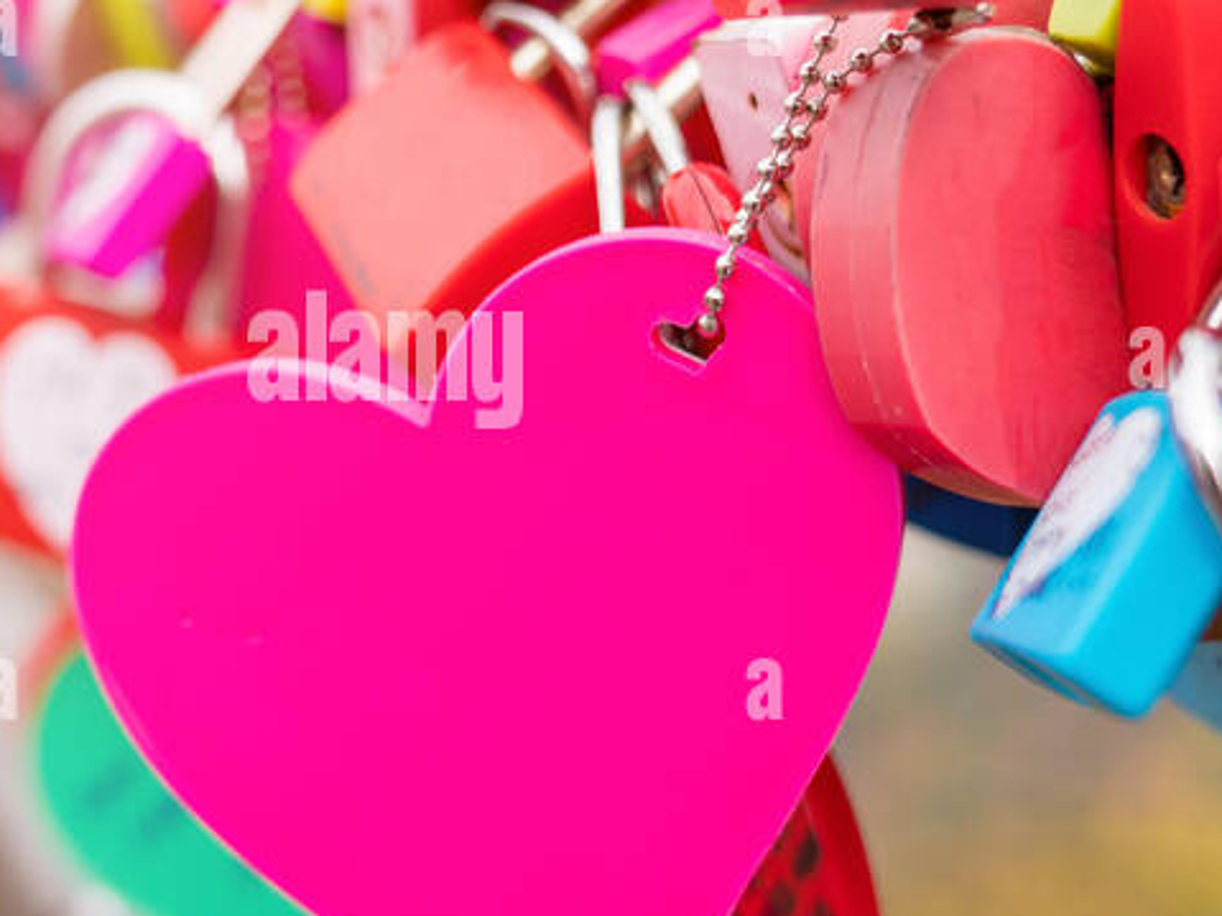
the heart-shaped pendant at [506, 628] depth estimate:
29.3 centimetres
